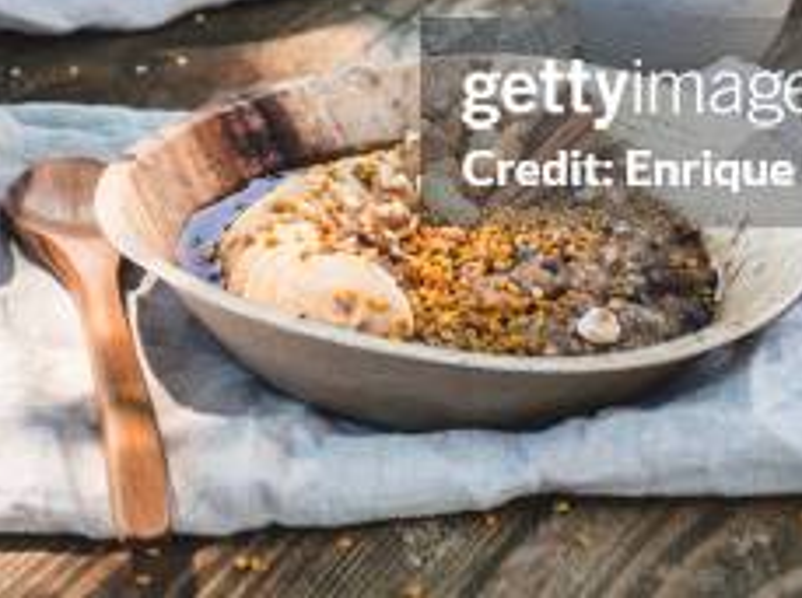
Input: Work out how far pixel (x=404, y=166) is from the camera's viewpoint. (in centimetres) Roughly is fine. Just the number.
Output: 112
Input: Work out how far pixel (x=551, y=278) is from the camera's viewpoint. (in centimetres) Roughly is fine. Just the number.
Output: 106
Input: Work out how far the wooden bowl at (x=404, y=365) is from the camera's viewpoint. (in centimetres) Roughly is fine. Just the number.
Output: 101
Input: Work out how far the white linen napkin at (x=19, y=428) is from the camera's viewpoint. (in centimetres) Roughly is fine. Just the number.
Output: 104
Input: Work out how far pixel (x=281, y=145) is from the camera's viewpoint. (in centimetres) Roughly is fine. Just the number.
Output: 113
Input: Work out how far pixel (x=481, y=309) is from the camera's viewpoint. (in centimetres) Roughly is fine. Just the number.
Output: 105
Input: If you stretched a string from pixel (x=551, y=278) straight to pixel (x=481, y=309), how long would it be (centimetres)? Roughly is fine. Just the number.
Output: 2
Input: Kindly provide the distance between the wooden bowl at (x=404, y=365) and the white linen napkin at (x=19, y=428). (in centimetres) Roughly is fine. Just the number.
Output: 10
